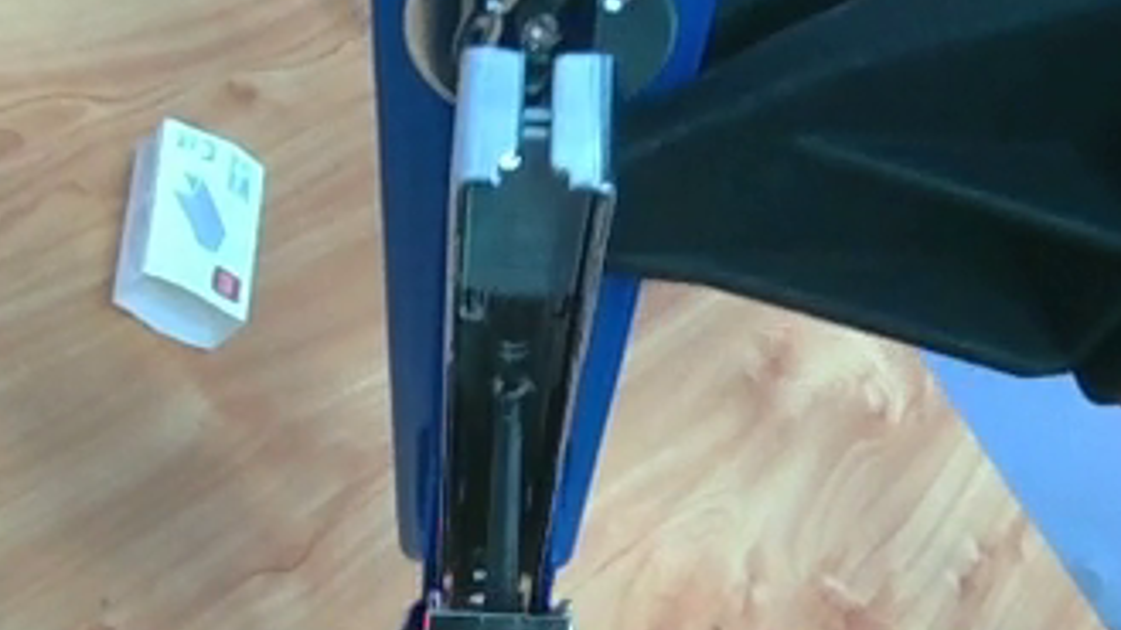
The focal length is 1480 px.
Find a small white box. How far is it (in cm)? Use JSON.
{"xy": [185, 287], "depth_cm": 36.7}
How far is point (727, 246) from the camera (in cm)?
18.0
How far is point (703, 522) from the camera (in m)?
0.492
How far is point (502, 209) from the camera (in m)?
0.139
